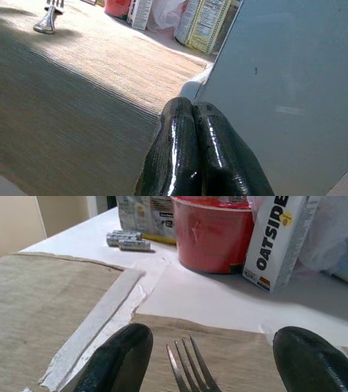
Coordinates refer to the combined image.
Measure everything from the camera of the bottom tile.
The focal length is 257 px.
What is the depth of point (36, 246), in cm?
35.7
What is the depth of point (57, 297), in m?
0.25
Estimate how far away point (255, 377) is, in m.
0.18
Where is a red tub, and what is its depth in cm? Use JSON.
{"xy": [211, 233], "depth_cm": 28.7}
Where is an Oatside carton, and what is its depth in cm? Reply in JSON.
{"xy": [280, 230], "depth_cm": 25.3}
